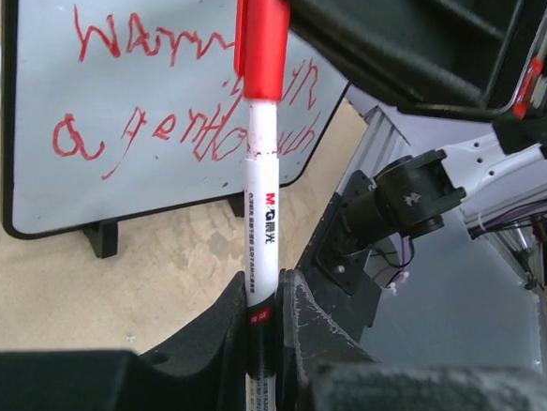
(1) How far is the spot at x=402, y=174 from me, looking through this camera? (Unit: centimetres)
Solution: About 43.7 centimetres.
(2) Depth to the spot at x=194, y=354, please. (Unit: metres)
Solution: About 0.072 metres.
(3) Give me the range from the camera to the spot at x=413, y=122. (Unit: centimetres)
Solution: About 72.8 centimetres.
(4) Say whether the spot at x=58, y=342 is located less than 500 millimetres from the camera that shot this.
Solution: Yes.
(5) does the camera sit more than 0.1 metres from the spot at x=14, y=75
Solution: Yes.
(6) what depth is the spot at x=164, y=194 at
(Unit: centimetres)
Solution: About 34.2 centimetres.
